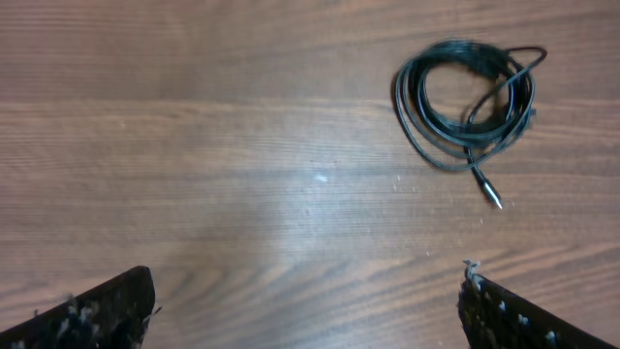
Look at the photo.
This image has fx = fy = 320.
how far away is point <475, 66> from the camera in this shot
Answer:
34.5 cm.
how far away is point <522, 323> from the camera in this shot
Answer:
6.8 cm.
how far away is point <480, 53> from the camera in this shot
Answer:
33.5 cm.
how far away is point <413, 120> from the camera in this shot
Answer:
33.0 cm.
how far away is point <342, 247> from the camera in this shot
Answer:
30.1 cm.
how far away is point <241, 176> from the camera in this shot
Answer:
30.0 cm.
